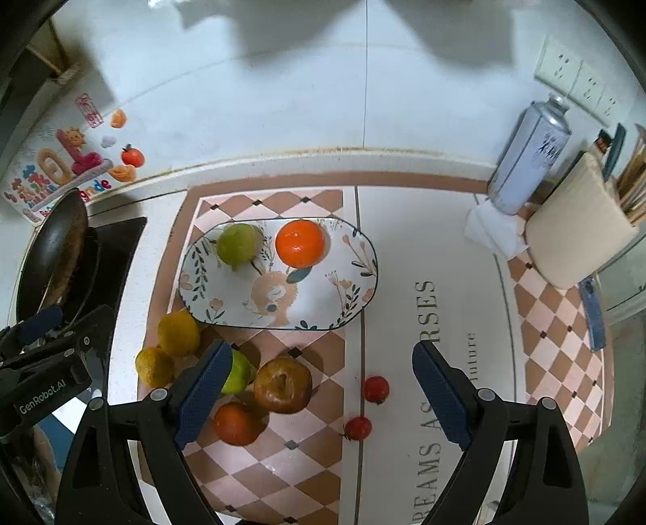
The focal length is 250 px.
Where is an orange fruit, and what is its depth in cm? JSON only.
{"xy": [299, 239], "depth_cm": 29.8}
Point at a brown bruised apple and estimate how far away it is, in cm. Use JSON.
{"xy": [283, 383], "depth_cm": 23.3}
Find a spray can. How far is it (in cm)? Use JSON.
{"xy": [505, 186], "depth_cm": 32.1}
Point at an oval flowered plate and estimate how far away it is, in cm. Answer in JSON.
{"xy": [265, 294], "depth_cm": 32.4}
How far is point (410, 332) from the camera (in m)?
0.296
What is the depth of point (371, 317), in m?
0.308
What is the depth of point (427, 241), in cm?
34.6
